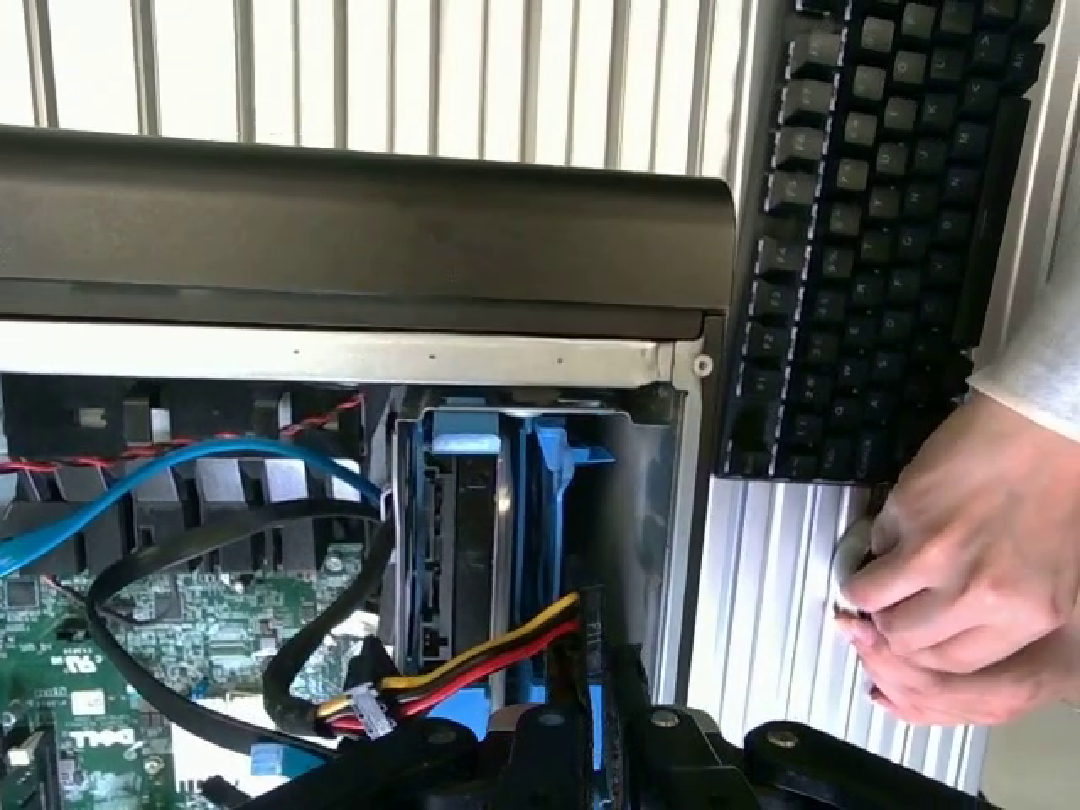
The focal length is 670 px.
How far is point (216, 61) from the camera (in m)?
0.280
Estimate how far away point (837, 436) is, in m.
0.316
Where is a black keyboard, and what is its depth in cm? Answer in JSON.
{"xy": [898, 113], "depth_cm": 29.0}
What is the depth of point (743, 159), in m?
0.316
